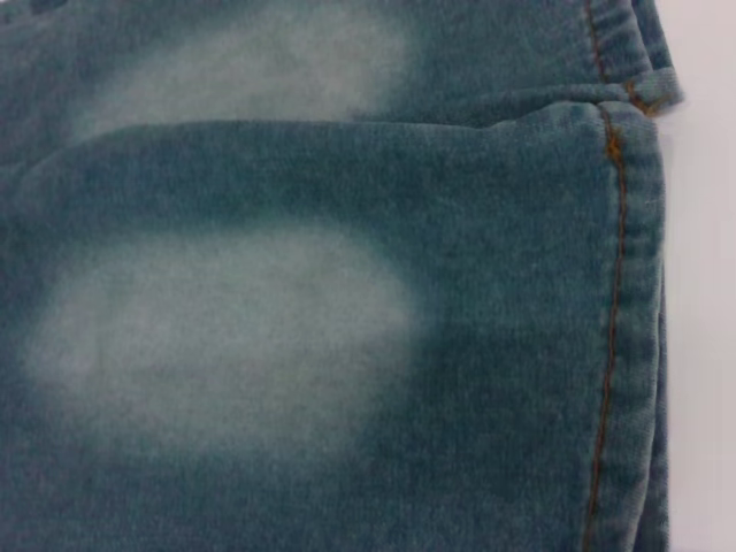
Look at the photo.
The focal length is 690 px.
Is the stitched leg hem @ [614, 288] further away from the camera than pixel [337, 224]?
no
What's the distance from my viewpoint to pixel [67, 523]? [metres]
0.260
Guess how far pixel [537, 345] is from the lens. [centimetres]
22.0
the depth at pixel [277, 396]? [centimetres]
24.8
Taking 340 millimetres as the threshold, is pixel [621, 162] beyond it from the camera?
no
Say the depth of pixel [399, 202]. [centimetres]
24.6
